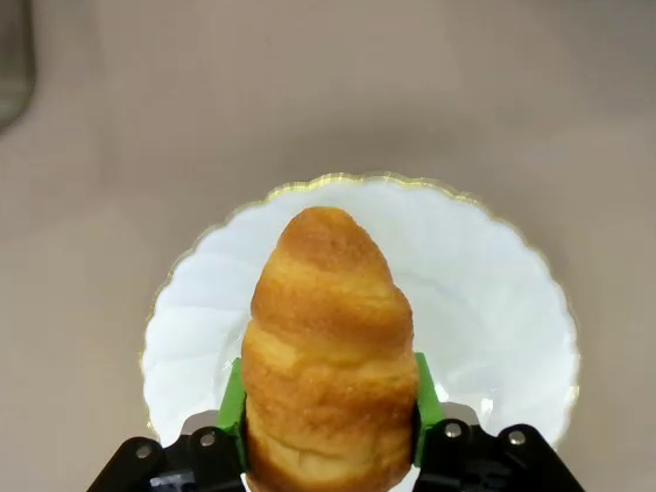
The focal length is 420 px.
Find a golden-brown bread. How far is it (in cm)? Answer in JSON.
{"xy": [331, 350], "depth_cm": 10.7}
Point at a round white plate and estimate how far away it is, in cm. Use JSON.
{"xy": [495, 315], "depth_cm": 17.5}
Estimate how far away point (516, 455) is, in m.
0.091
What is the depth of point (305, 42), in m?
0.162
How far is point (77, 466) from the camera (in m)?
0.253
